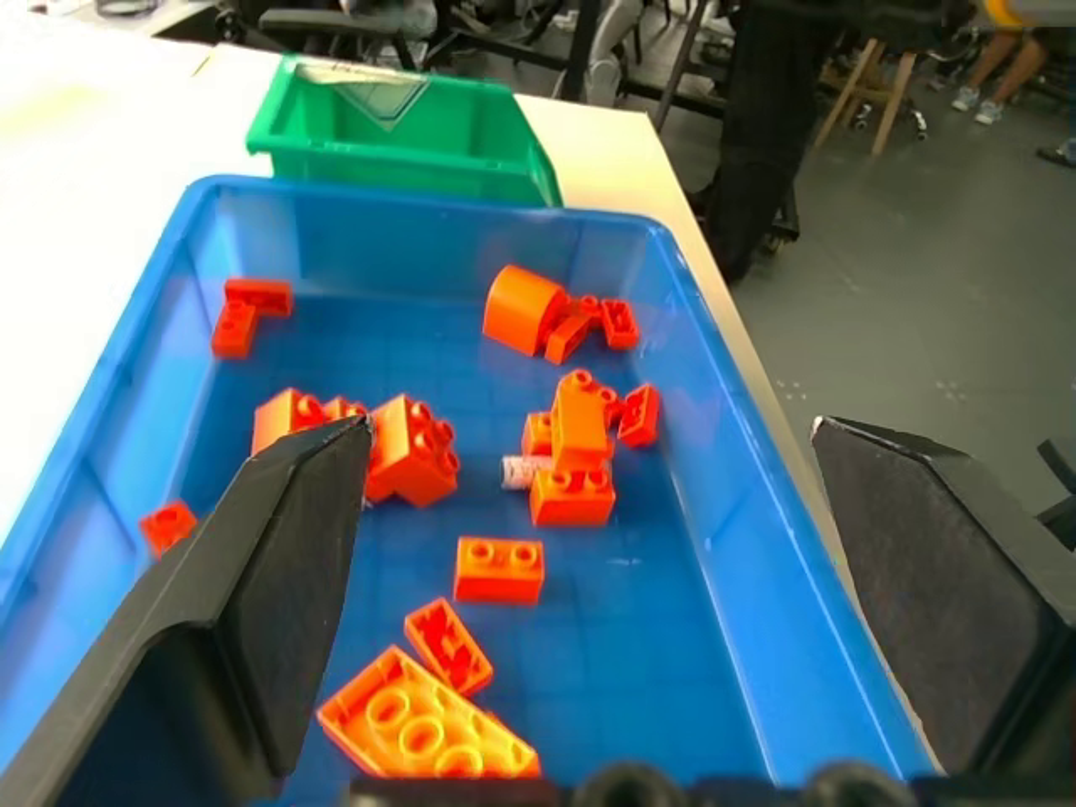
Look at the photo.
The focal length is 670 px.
For the orange brick at (498, 570) to get to the green bin at (333, 121), it must be dragged across the image to the left.
toward the orange brick at (498, 570), the camera-relative depth direction for the green bin at (333, 121): closer
the on-screen vertical direction for getting the green bin at (333, 121) to the orange brick at (498, 570) is down
